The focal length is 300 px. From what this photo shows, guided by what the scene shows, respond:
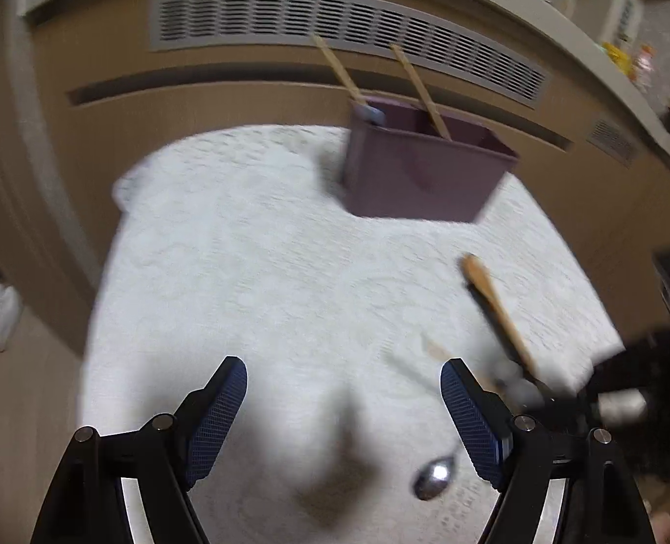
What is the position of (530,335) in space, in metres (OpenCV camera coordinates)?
(0.194, 0.063, 0.250)

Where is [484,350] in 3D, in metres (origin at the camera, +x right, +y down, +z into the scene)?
(0.129, 0.068, 0.232)

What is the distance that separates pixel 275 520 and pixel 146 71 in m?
0.461

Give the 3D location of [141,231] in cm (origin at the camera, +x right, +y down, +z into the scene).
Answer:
(-18.6, -4.0, 24.6)

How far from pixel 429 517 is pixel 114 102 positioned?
540 mm

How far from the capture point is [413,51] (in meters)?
0.303

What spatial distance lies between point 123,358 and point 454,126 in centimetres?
40.2

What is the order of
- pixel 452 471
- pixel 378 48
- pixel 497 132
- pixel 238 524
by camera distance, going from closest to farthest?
pixel 238 524 → pixel 452 471 → pixel 378 48 → pixel 497 132

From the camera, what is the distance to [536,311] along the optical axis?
271 millimetres

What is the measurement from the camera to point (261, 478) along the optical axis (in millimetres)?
146

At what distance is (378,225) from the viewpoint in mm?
305

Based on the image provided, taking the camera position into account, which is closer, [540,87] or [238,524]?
[238,524]

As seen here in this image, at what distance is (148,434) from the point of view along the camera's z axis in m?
0.063

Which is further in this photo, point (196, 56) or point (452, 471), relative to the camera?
point (196, 56)

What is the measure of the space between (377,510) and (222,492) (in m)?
0.095

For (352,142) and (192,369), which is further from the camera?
(352,142)

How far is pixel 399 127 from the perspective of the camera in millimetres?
301

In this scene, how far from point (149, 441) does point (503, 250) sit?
0.375 metres

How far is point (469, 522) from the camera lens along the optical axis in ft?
0.451

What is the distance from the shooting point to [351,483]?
0.502 feet

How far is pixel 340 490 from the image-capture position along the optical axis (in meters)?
0.149

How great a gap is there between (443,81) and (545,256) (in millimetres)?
282

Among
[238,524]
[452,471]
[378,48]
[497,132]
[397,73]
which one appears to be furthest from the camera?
[497,132]
